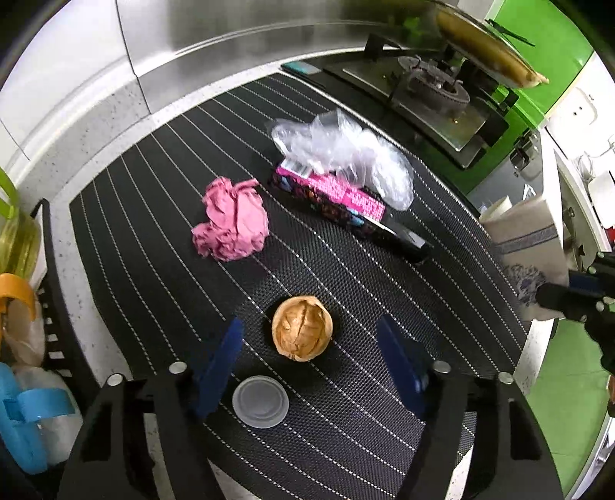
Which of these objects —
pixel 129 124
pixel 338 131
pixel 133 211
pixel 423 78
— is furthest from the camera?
pixel 423 78

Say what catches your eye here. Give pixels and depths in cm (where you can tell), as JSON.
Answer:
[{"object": "pink printed box", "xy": [338, 198], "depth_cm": 14.2}, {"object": "clear round lid", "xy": [260, 401]}, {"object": "brown walnut shell", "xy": [302, 327], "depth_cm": 13.6}, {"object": "crumpled pink paper", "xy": [231, 220], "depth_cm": 11.8}]

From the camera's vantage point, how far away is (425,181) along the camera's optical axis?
0.199 m

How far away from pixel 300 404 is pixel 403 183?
0.520ft

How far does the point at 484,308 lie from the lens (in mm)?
165

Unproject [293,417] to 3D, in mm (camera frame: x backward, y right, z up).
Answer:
(-123, -10, -97)

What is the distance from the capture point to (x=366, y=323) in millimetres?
149

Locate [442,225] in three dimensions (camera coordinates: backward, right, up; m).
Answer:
(-0.185, 0.118, 0.031)

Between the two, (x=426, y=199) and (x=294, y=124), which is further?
(x=426, y=199)

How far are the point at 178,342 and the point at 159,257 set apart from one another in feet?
0.203

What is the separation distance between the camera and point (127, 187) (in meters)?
0.159

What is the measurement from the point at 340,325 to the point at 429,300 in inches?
2.86

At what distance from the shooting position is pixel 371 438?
0.123 m

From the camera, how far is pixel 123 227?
0.147 metres

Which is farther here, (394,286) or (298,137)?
(394,286)

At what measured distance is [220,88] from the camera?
0.217m

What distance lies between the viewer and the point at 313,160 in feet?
0.433

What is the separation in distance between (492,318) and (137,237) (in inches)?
12.09
